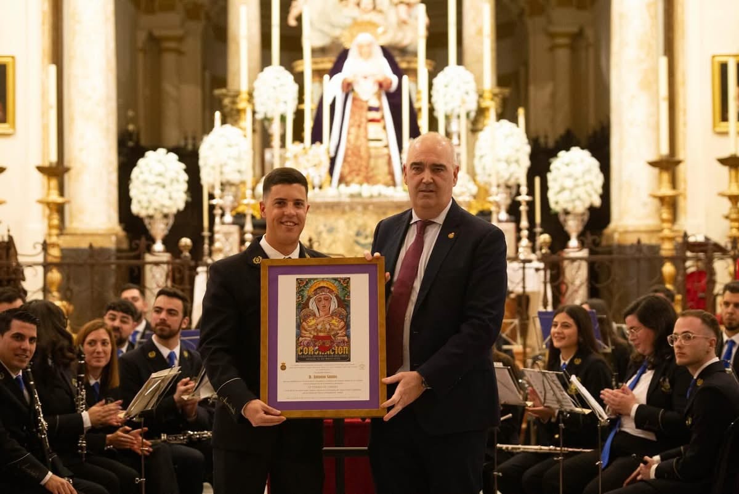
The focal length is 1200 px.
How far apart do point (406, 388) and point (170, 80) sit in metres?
15.6

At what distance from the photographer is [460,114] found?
1417 cm

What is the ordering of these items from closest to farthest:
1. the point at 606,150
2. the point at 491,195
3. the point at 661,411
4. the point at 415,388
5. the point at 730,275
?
the point at 415,388, the point at 661,411, the point at 730,275, the point at 491,195, the point at 606,150

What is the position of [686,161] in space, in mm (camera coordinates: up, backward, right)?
(953, -13289, 3523)

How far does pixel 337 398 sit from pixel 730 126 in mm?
6403

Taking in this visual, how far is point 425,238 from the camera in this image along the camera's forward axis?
4215 millimetres

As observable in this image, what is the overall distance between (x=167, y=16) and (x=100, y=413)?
13.9 m

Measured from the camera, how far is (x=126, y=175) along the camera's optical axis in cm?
1692

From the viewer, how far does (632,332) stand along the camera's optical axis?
19.5 ft

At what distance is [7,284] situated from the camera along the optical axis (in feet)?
33.1

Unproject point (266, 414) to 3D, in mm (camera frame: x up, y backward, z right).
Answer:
(-541, -3863, -333)

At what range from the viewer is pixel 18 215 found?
1324 centimetres

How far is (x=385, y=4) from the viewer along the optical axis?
1627 cm

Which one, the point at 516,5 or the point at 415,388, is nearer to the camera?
the point at 415,388

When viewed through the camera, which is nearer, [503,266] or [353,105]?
[503,266]

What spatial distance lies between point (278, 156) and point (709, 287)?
460 cm

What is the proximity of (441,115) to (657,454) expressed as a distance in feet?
27.7

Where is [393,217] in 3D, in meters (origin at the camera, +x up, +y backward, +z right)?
(0.11, -4.43, 0.09)

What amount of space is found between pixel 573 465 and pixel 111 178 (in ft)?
29.6

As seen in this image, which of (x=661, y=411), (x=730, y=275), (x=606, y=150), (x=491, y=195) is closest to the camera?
(x=661, y=411)

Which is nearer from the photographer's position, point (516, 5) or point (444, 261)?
point (444, 261)

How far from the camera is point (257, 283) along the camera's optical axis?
4184 mm

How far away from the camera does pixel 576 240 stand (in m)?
12.8
